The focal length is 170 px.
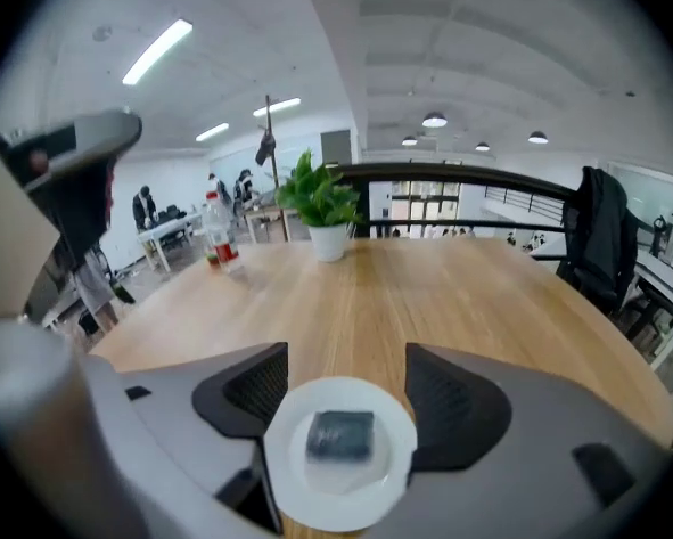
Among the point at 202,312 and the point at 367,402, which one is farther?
the point at 202,312

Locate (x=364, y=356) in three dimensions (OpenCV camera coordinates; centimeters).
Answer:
(3.8, 11.7, 21.8)

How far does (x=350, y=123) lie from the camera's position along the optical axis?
3985 mm

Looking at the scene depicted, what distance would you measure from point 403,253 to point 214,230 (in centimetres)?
52.4

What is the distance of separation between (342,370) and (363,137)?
574.4 centimetres

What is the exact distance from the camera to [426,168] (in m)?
0.540

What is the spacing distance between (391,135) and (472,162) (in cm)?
339.6

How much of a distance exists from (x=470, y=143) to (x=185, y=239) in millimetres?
10257

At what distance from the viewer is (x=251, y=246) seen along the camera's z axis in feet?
2.089

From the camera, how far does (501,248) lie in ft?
1.427

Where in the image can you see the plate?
(293, 473)

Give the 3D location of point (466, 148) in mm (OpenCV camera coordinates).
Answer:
(4879, -4512, 4653)

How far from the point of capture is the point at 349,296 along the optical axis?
1.083 ft

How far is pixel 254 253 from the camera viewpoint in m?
0.571

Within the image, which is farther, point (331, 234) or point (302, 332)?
point (331, 234)

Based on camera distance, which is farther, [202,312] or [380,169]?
[380,169]

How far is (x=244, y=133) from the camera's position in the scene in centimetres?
429.8

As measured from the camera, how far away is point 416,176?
565 mm
